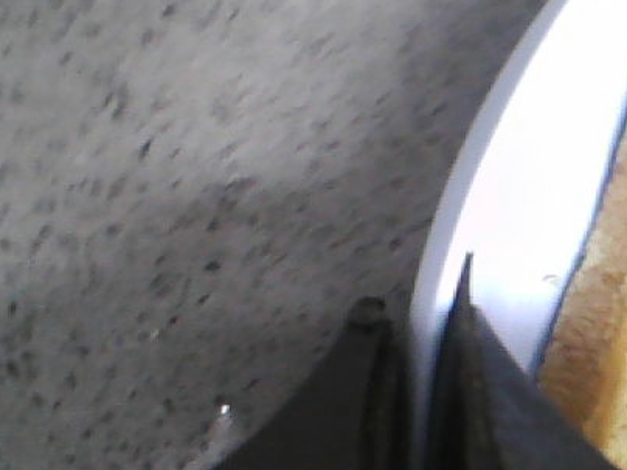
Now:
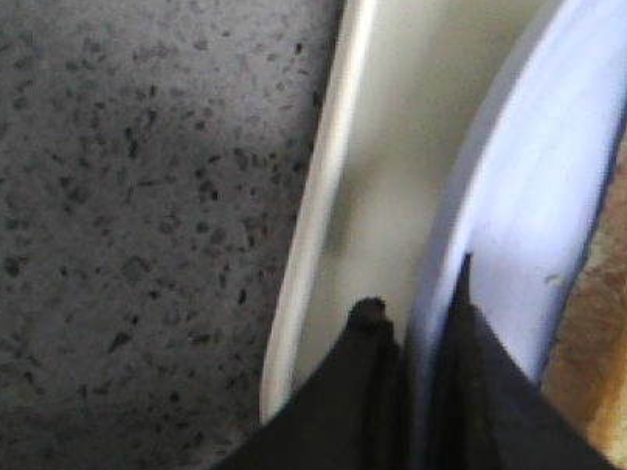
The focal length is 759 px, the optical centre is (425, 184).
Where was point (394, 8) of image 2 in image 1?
out of view
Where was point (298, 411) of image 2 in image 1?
on the gripper
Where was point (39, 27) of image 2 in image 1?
out of view
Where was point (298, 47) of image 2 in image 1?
out of view
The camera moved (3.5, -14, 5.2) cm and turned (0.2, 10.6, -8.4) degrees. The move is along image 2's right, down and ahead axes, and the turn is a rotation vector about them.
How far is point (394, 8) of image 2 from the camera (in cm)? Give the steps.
Match in image 1: out of view, so can't triangulate
Depth ≈ 16.2 cm
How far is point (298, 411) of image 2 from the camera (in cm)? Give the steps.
Match in image 1: it moves with the camera, so can't triangulate
Depth ≈ 8.6 cm
